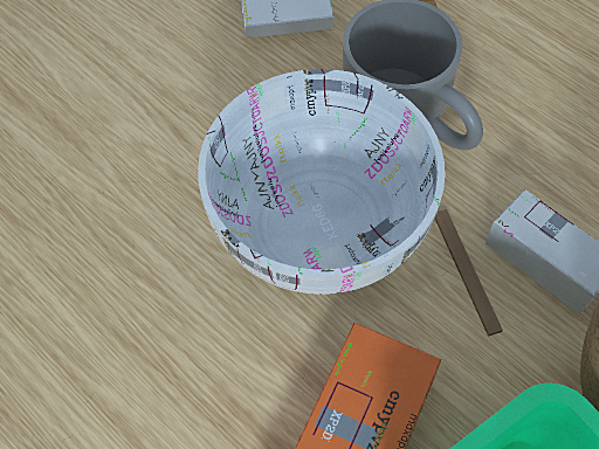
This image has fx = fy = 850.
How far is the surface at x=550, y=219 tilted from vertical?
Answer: 90 degrees
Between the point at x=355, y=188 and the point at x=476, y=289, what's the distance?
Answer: 9.7 centimetres
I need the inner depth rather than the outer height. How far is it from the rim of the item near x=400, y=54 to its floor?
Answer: 6.0 centimetres
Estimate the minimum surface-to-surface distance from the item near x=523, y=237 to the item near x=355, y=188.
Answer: 4.0 centimetres
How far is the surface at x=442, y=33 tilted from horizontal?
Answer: 89 degrees
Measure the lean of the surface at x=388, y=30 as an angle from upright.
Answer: 2 degrees
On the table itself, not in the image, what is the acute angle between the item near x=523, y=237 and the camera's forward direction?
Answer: 46 degrees
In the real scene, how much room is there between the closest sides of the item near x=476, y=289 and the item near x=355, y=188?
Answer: 2.6 centimetres
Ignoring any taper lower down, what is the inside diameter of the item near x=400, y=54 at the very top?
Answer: 6.6 centimetres
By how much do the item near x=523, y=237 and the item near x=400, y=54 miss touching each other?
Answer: 3.9 centimetres
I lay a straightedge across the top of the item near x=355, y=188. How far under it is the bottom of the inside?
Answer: 6.6 centimetres
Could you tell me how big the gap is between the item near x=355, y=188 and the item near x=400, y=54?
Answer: 0.5 centimetres
